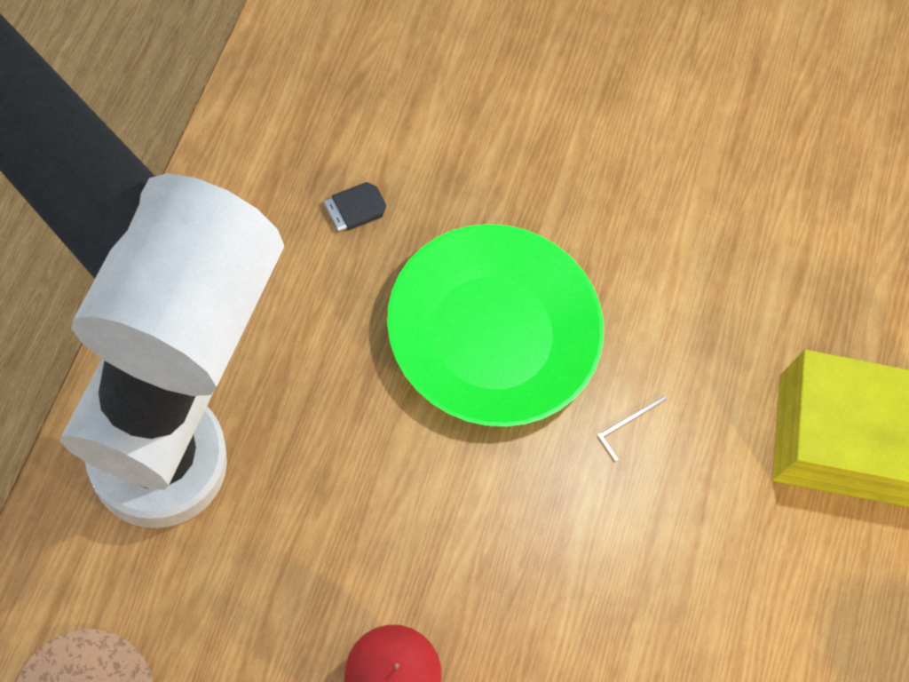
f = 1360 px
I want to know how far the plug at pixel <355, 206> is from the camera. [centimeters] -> 107.6
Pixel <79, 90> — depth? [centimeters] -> 211.3
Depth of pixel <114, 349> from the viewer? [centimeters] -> 65.0
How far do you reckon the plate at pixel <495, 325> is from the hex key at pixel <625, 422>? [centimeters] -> 12.4
